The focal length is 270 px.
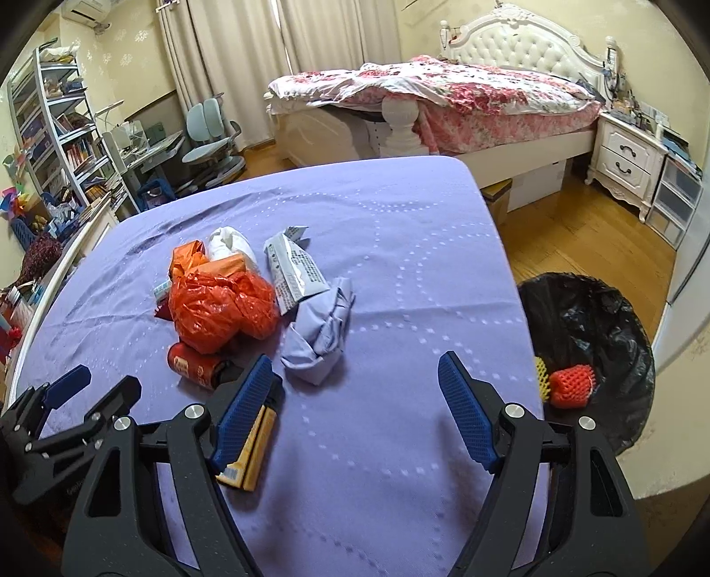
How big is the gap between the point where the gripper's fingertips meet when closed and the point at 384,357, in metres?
0.030

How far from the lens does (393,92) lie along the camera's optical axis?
0.498 metres

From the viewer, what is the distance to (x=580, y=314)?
306mm

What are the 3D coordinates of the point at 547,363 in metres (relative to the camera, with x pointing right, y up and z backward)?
(0.278, -0.112, -0.316)

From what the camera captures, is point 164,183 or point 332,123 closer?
point 332,123

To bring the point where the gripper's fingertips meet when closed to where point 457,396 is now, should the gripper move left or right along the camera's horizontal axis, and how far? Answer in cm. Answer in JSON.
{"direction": "right", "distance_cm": 3.6}

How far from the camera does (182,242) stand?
0.995 feet

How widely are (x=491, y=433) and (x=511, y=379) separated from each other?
7.8 centimetres

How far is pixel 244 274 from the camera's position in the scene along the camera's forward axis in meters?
0.171

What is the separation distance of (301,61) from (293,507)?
315.5 centimetres

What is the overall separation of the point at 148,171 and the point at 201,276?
2.570 meters

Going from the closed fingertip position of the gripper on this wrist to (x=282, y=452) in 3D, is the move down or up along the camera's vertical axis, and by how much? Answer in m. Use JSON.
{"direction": "down", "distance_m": 0.053}

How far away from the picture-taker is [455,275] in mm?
185

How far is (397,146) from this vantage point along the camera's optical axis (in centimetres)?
63.3

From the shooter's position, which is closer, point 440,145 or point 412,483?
point 412,483

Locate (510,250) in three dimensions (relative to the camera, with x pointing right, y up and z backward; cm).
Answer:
(63.8, 14.7, -100.2)

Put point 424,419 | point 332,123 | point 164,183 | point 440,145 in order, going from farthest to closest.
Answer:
point 164,183 > point 332,123 > point 440,145 > point 424,419

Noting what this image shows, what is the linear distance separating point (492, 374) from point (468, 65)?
2.282 meters

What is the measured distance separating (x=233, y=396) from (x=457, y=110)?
79.9 cm

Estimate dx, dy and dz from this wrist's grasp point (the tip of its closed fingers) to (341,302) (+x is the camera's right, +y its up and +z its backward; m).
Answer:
(-0.011, 0.027, -0.042)

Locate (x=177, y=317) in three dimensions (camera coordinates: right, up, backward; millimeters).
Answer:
(-106, -18, -136)

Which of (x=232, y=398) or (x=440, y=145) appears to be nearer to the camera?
(x=232, y=398)

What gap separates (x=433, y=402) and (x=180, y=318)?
148 mm

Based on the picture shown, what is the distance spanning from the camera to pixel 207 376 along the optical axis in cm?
14.1

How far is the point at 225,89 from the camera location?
192.5 centimetres

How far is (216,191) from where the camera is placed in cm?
39.4

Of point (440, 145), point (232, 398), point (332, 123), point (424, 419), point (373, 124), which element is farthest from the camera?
point (332, 123)
